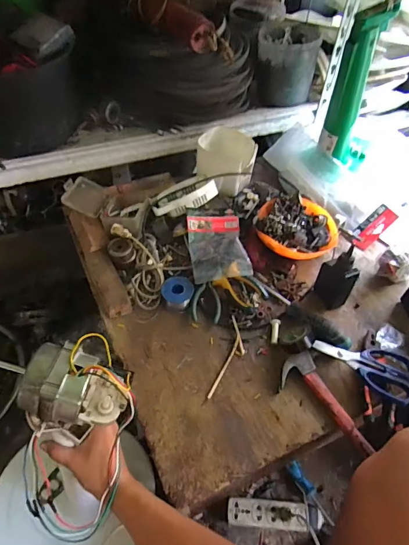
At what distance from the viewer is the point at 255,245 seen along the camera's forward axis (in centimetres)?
75.1

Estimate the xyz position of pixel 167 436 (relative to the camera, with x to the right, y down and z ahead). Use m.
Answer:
(-0.052, 0.226, 0.544)

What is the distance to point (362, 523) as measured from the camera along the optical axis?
0.44 metres

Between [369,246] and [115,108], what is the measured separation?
599 millimetres

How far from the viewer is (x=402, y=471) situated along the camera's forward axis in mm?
437

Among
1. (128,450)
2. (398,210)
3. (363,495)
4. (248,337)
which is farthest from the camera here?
(398,210)

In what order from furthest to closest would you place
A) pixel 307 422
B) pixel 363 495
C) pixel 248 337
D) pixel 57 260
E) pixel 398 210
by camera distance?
pixel 57 260, pixel 398 210, pixel 248 337, pixel 307 422, pixel 363 495

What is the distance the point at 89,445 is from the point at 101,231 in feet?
1.24

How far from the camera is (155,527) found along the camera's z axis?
419 millimetres

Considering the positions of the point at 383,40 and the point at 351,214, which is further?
the point at 383,40

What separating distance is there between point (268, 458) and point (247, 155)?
566 millimetres

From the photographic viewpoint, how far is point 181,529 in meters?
0.41

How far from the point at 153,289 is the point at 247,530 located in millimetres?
513

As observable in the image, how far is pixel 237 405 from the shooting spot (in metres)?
0.58

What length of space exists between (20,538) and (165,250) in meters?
0.55

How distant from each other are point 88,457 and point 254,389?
0.821ft

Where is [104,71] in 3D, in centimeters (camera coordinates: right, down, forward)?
(-22.9, -46.1, 90.2)

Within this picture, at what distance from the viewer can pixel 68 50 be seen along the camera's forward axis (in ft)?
2.22

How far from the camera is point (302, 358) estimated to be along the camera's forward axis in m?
0.60

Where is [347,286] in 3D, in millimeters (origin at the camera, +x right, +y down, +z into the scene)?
(242, 24, 666)

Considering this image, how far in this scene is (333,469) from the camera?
797 mm

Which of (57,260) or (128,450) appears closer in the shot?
(128,450)
